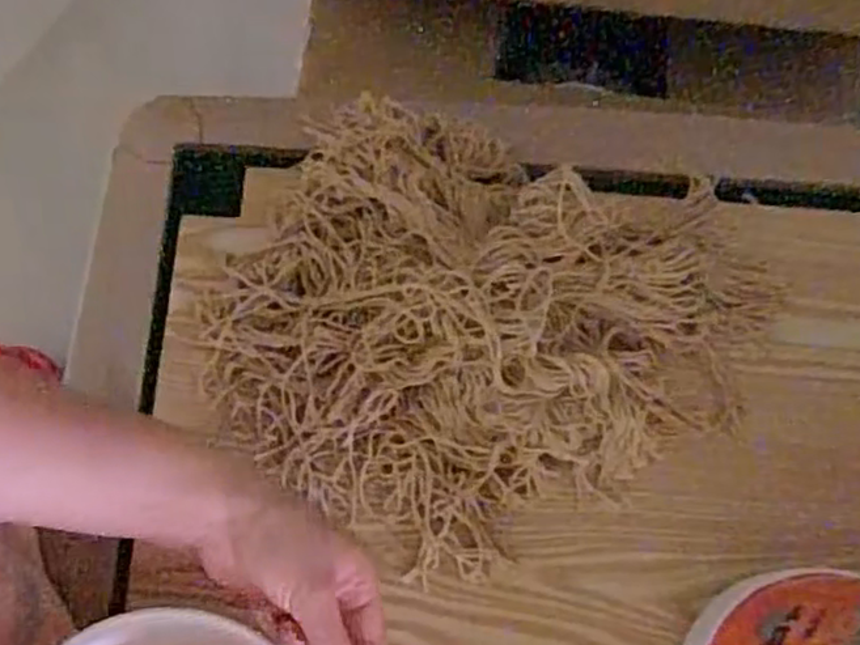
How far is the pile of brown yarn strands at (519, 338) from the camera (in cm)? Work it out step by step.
Endpoints: (318, 134), (720, 421)
Real span ≈ 32.0 cm
Span in pixels = √((720 - 318)² + (421 - 134)²) = 494 px
Focal length ≈ 870 px
Depth = focal length · real span / span in pixels = 870 · 32.0 / 494 = 56.4 cm
